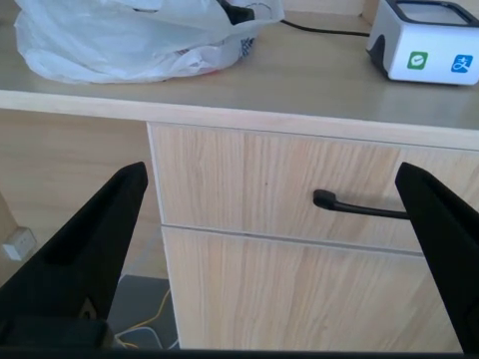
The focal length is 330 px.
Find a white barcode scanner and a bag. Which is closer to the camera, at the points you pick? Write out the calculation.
White barcode scanner: at (431, 41), depth ≈ 31.6 cm
Bag: at (103, 41), depth ≈ 27.7 cm
Depths: 27.7 < 31.6
Answer: bag
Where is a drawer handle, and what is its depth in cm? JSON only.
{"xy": [324, 198], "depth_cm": 32.2}
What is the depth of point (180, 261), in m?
0.423
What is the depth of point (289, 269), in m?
0.410
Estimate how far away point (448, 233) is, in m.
0.097
